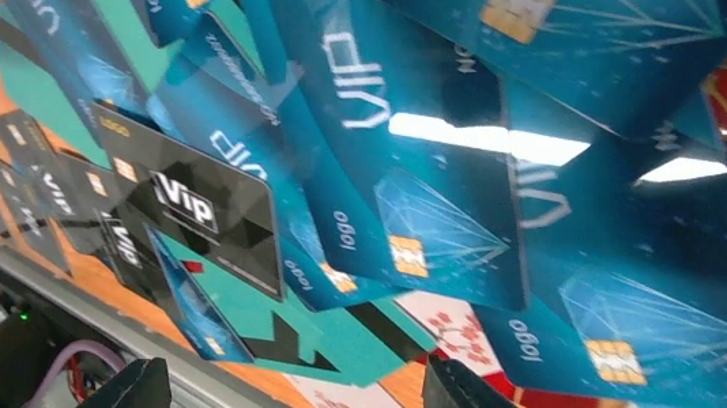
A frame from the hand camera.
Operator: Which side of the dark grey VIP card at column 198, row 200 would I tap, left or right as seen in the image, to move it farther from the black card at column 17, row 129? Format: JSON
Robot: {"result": "left"}
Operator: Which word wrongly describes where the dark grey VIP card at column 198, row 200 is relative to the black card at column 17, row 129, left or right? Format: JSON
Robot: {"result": "left"}
